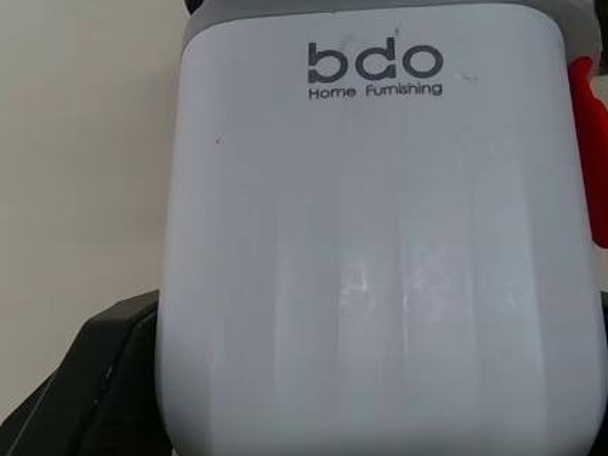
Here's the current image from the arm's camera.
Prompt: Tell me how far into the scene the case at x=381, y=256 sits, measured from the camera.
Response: About 0.069m.

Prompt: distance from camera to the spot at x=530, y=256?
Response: About 0.068m.

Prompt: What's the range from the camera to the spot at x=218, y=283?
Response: About 0.071m.

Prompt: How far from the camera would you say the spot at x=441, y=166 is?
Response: About 0.073m.

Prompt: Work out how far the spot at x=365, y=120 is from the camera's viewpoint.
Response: About 0.076m.

